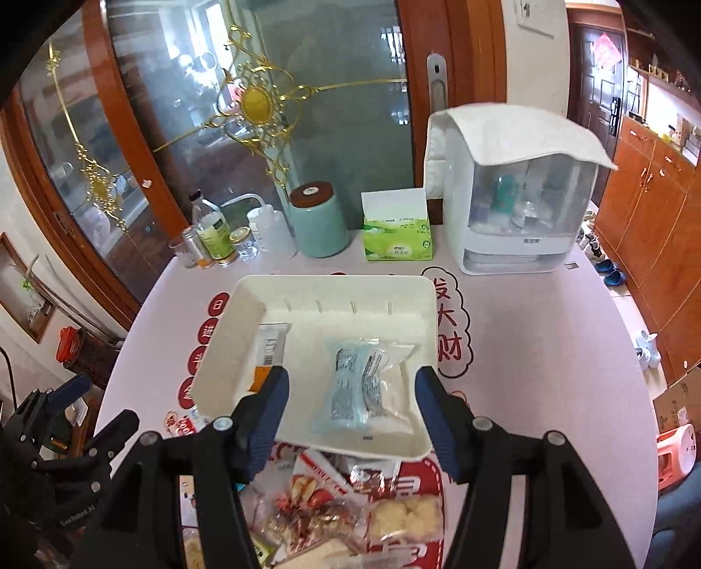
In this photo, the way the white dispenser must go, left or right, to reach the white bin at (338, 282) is left.
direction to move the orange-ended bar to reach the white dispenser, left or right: right
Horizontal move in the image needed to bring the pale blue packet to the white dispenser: right.
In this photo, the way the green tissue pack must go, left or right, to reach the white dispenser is right.
